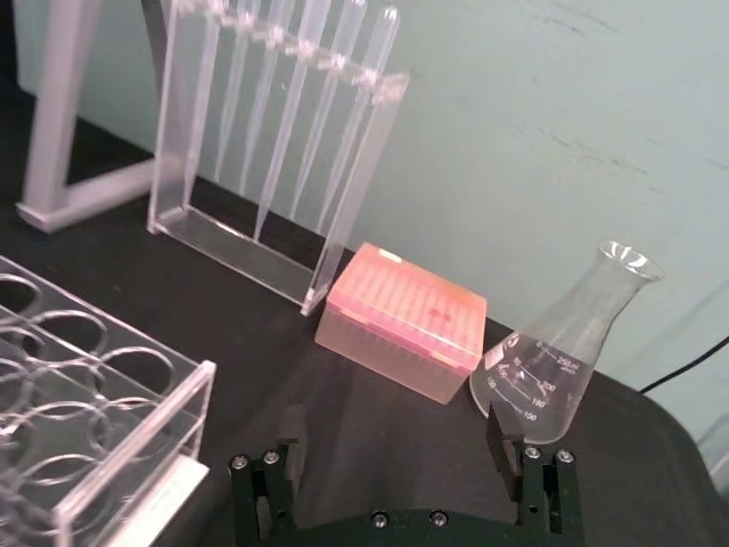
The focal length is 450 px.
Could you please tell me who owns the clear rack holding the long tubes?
I'm sorry, but the photo can't show who owns that rack.
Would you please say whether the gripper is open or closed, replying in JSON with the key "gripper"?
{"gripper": "open"}
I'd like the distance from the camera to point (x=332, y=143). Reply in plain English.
724 mm.
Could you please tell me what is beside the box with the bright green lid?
The box's lid is actually pink-orange rather than green, and a clear glass flask stands beside it.
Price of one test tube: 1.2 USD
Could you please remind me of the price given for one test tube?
The price given for one test tube is 1.2 USD.
